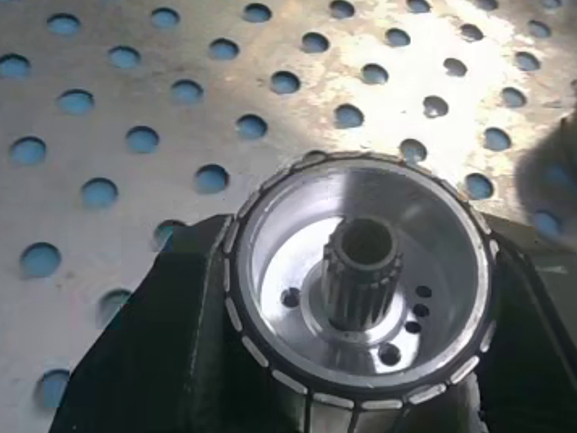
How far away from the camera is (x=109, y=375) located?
0.073 metres

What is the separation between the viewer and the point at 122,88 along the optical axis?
0.130 meters

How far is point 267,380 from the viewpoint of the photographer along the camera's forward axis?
9.1 cm

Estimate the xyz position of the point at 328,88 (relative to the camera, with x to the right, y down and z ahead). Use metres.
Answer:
(0.009, -0.029, 0.142)

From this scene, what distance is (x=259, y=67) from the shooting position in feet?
0.464

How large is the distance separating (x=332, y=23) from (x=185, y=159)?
0.056m

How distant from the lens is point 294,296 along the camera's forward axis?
3.83 inches

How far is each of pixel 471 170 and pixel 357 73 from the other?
0.113ft

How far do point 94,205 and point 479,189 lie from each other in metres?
0.078

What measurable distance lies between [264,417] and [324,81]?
7.7cm

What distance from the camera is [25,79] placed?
12.5 cm

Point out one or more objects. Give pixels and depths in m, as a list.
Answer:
- small shiny metal roller [362,296]: 0.087 m

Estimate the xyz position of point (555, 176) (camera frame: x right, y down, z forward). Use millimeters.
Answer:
(59, -9, 140)

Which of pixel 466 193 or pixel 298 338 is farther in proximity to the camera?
pixel 466 193

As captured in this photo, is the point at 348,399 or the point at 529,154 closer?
the point at 348,399

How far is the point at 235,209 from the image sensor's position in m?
0.120

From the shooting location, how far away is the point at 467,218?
0.309 ft

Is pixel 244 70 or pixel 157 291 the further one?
pixel 244 70
